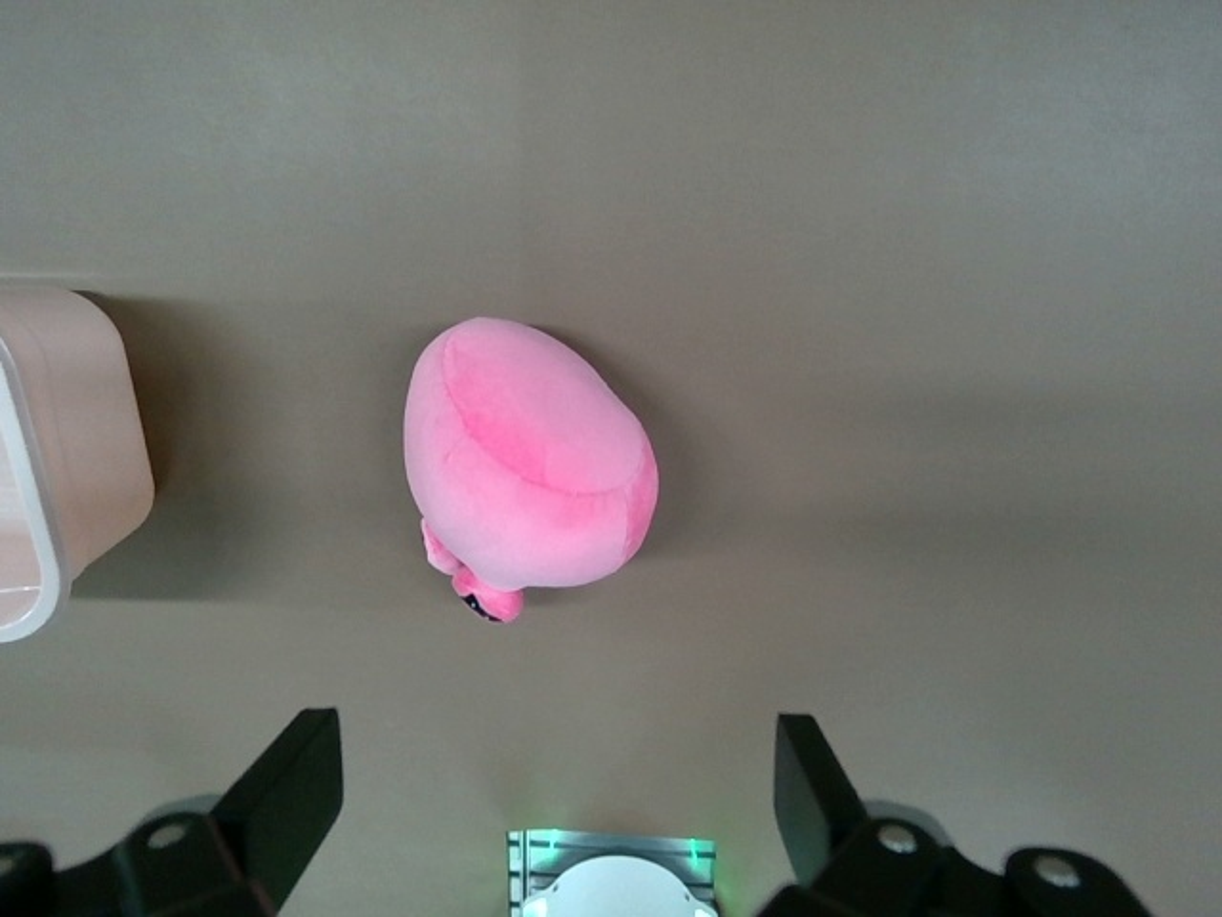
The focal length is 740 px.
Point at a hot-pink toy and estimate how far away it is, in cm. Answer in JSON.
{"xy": [533, 459], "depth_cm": 42.4}
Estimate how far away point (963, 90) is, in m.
0.478
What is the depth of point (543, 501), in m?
0.422
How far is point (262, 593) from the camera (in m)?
0.623
